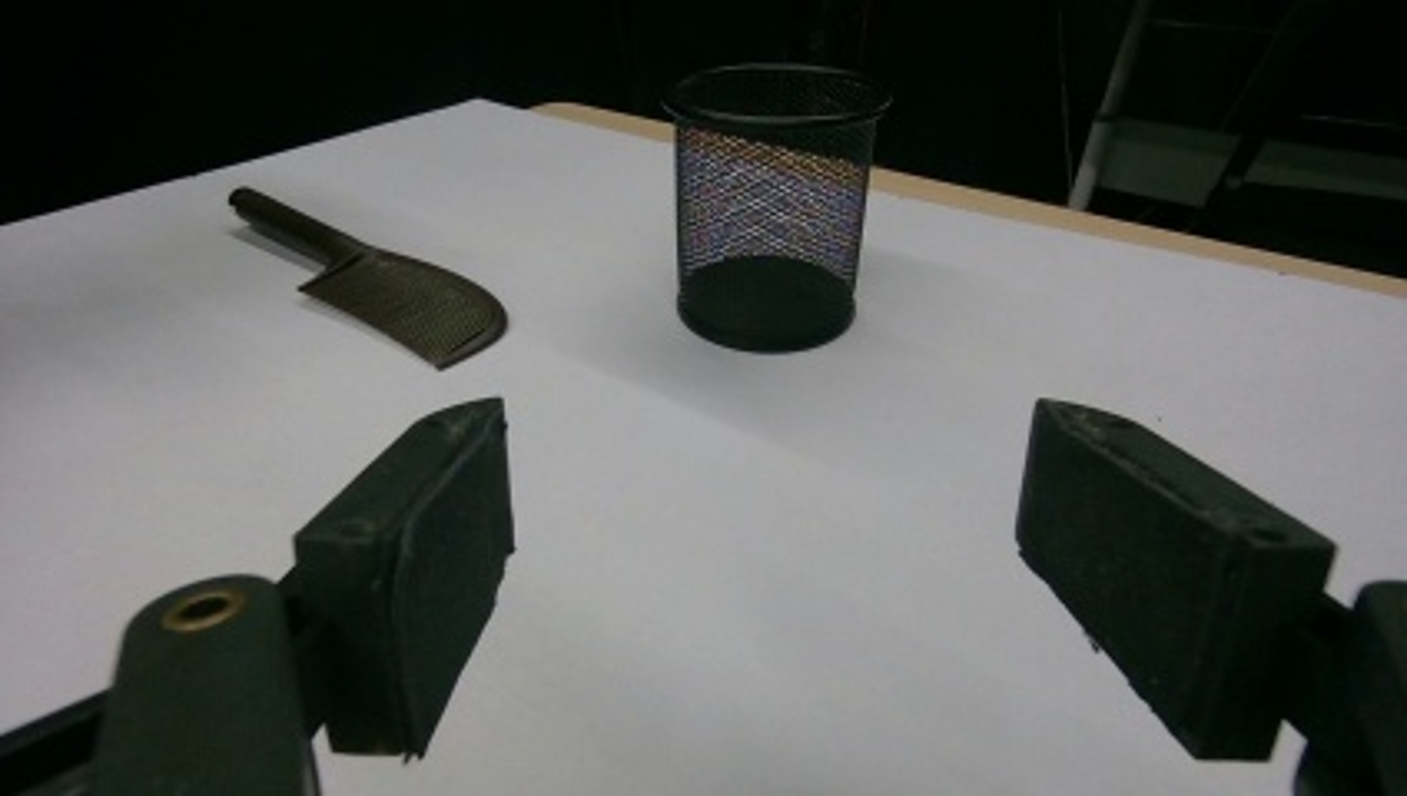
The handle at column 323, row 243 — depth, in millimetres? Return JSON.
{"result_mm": 367}
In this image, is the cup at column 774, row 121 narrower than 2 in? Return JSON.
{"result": false}
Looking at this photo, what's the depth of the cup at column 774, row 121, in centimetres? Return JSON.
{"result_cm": 24.9}
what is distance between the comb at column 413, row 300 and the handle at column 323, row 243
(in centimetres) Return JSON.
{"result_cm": 7.6}
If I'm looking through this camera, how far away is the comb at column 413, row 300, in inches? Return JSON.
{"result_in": 13.2}
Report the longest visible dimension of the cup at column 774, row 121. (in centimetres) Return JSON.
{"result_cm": 12.5}
